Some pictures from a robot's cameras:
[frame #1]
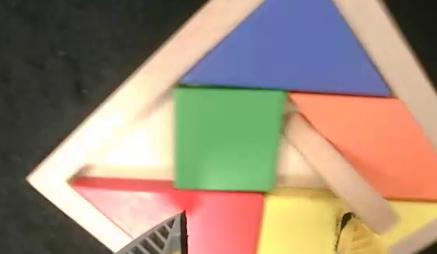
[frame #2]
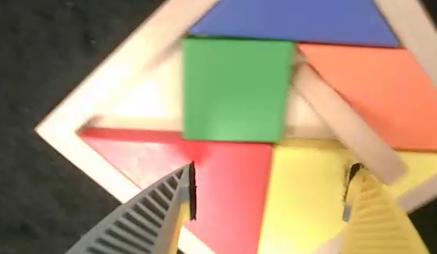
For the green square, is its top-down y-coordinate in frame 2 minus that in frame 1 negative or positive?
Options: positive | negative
negative

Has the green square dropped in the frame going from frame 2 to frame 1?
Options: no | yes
yes

